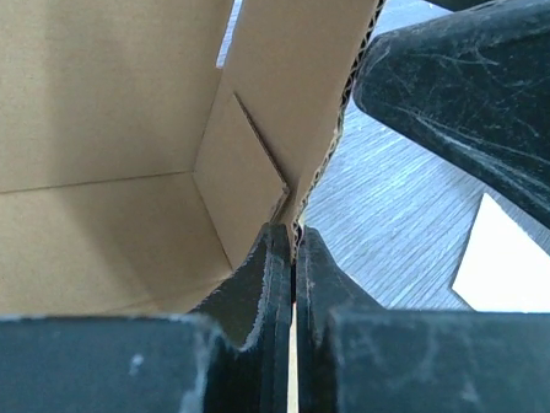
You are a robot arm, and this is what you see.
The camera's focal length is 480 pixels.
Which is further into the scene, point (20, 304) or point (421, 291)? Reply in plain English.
Point (421, 291) is farther.
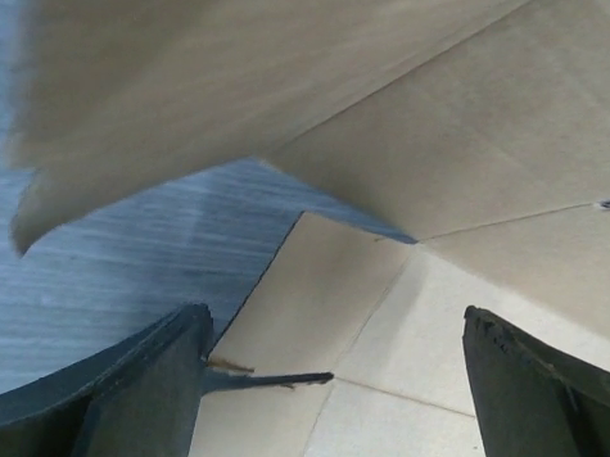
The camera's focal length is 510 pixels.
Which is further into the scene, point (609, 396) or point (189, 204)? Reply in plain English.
Point (189, 204) is farther.
